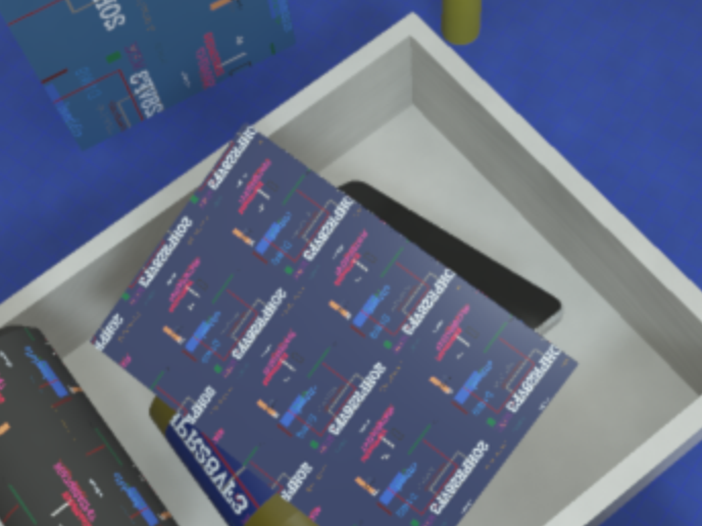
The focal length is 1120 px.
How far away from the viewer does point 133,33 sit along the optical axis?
0.61 metres

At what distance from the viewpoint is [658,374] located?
23.56 inches

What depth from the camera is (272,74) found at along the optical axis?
0.69 meters

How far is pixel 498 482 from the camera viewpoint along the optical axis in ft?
1.91

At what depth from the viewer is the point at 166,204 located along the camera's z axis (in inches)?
22.72

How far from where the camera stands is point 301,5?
28.03 inches

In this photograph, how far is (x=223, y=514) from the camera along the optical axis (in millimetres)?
544

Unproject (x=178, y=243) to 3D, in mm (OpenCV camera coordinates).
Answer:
(-80, -9, 516)

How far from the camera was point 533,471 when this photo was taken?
1.911 feet

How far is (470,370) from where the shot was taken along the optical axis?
49.3cm
